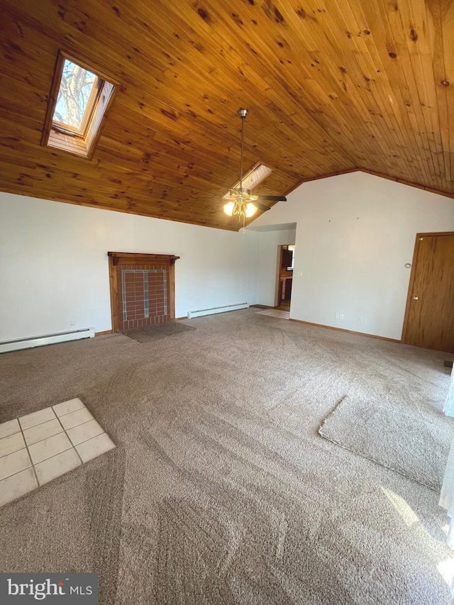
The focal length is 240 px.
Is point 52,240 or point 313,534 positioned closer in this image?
point 313,534

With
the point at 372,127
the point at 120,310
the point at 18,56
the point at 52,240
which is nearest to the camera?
the point at 18,56

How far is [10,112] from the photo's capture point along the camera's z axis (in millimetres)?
2664

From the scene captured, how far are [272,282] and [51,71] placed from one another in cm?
672

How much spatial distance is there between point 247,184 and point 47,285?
443cm

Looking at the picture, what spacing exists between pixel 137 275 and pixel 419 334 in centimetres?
573

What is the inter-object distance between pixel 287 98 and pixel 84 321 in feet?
15.6

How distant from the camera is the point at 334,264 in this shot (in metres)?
5.60

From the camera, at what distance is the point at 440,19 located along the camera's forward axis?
1.36 metres

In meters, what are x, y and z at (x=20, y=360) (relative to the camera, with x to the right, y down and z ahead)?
(-2.99, 0.84, 3.54)

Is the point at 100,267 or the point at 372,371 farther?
the point at 100,267

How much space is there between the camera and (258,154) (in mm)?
4387

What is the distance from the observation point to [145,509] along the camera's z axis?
1472 millimetres

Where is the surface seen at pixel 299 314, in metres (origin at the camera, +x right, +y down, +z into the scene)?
(1.85, 0.31, 6.29)

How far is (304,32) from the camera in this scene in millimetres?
1825

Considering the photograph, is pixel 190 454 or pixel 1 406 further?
pixel 1 406

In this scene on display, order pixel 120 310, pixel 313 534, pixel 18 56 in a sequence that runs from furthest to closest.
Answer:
pixel 120 310
pixel 18 56
pixel 313 534

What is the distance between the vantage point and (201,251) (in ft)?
21.4

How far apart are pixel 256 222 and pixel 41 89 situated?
5.20 m

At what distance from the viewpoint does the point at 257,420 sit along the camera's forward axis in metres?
2.34

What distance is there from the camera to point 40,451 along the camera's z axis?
6.35 ft

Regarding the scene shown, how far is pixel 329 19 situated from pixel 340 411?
10.4ft

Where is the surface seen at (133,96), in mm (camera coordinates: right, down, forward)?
(-1079, -2379, 2832)
